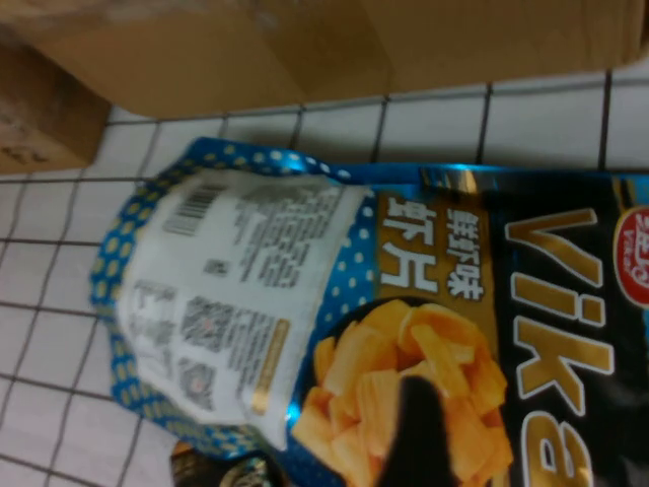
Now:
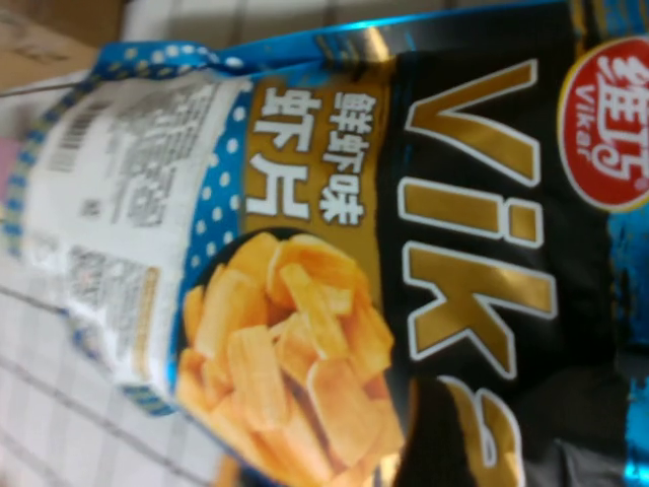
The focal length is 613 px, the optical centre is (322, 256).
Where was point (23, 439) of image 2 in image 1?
out of view
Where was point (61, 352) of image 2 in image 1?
out of view
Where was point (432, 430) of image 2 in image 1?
on the gripper
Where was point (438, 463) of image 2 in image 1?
on the gripper
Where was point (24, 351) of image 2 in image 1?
out of view
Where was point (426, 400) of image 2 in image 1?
on the gripper
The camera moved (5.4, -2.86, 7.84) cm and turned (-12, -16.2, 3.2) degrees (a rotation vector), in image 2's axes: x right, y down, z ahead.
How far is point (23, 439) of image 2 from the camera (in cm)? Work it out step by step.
Same point in image 1: out of view, so can't triangulate
Depth: about 32.3 cm
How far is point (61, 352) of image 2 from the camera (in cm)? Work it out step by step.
Same point in image 1: out of view, so can't triangulate
Depth: about 30.5 cm
